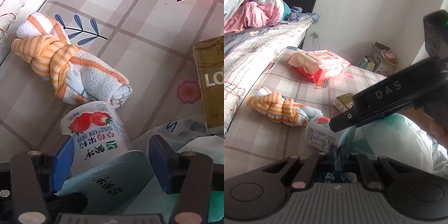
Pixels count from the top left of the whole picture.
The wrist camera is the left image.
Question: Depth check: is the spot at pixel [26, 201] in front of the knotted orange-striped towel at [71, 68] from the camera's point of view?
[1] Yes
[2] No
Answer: 1

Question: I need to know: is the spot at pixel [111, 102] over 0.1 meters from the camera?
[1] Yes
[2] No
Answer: 1

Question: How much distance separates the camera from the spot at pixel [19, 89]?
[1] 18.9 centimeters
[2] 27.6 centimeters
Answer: 2

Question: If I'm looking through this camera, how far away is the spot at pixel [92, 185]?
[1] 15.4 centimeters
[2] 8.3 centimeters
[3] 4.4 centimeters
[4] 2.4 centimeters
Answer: 1

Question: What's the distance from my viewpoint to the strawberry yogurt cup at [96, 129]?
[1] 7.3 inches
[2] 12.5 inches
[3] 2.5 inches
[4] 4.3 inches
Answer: 1

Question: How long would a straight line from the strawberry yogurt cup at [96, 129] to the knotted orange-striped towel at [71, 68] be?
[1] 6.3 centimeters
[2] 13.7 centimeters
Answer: 1

